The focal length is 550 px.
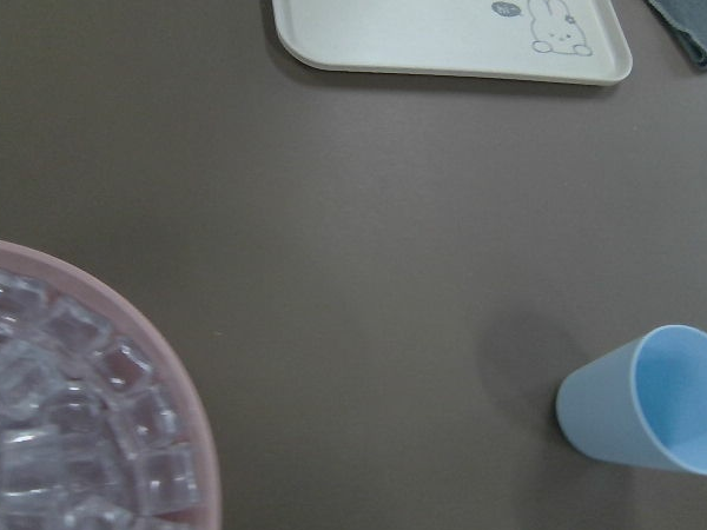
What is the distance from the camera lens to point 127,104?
13.67 inches

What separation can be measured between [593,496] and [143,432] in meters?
0.268

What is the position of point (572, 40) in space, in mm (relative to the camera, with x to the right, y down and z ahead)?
(190, -195, 474)

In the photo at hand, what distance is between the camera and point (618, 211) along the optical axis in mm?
421

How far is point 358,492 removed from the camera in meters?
0.300

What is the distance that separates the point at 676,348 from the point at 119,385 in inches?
11.44

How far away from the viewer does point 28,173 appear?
0.316 metres

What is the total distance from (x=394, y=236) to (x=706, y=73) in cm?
37.6

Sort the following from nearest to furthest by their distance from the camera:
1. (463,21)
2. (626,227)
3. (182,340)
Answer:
(182,340) → (626,227) → (463,21)

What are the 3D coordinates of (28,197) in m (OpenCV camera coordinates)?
(-0.183, -0.038, 0.311)

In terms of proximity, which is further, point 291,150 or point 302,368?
point 291,150

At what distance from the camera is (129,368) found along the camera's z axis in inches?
8.66

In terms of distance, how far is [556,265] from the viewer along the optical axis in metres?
0.388

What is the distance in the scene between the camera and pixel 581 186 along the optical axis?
420 millimetres

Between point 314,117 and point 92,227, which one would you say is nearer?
point 92,227

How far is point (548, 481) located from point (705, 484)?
0.117 meters

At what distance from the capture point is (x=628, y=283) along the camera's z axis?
39.9 centimetres

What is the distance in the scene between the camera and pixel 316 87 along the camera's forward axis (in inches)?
15.29

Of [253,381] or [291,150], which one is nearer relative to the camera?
[253,381]

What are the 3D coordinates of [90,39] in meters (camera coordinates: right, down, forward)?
(-0.170, -0.146, 0.356)

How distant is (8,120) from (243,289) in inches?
6.68

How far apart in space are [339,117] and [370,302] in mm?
136

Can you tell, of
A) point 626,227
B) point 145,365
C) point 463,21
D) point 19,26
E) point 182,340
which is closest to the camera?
point 145,365
